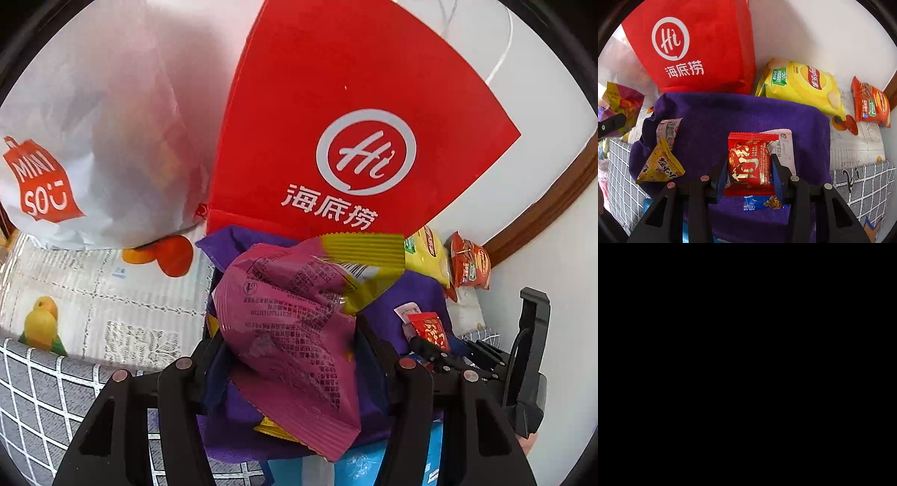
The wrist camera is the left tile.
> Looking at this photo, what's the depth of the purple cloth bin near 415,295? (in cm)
I'd say 30.8 cm.
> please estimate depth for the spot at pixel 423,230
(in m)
Roughly 0.353 m from the viewpoint.
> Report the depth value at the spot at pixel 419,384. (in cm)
Roughly 5.9 cm.
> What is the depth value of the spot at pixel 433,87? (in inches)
It's about 4.0 in away.
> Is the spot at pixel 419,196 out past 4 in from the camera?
Yes
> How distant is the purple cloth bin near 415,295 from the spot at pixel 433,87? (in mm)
The distance is about 281 mm.
